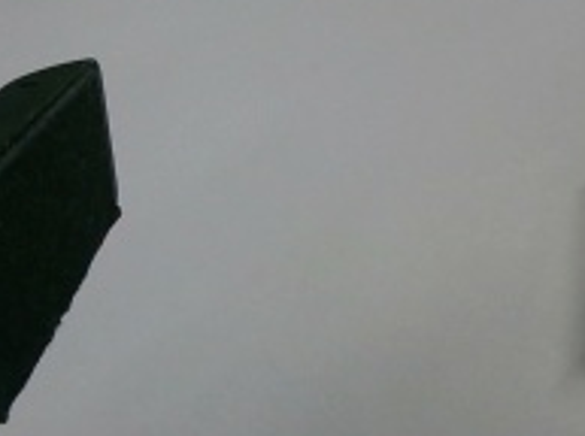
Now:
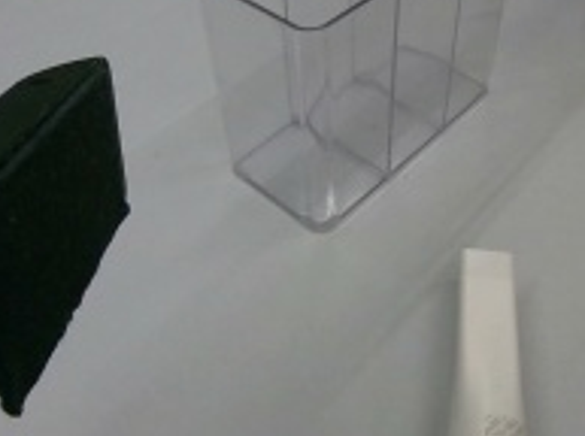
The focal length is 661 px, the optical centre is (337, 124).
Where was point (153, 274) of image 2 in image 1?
[314, 159]
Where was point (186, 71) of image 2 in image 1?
[336, 0]
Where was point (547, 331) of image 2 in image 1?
out of view
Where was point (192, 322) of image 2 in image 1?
[352, 199]
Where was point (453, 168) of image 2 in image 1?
out of view
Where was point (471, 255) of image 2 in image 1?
out of view
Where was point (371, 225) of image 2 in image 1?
[516, 135]
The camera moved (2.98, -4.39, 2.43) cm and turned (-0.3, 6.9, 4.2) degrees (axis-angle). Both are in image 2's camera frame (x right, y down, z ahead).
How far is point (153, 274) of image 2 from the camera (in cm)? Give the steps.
Match in image 1: (314, 159)
Lens distortion: small
Without the rotation = (314, 159) rotated by (0.3, -6.9, -4.2) degrees = (236, 160)
Disparity in y = 160 - 274 = -114 px
Pixels from centre = 160 - 124 = 36 px
Depth = (focal length · move down - pixels from centre · move ahead) / disparity = (661 · (-4.39) - 36 · 2.43) / (-114) = (-2901.79 - 87.48) / (-114) = -2989.27 / (-114) = 26.2 cm
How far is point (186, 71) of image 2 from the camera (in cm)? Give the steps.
Match in image 1: (336, 0)
Lens distortion: small
Without the rotation = (336, 0) rotated by (0.3, -6.9, -4.2) degrees = (247, -1)
Disparity in y = -1 - 71 = -72 px
Pixels from centre = -1 - 124 = -125 px
Depth = (focal length · move down - pixels from centre · move ahead) / disparity = (661 · (-4.39) - (-125) · 2.43) / (-72) = (-2901.79 - (-303.75)) / (-72) = -2598.04 / (-72) = 36.1 cm
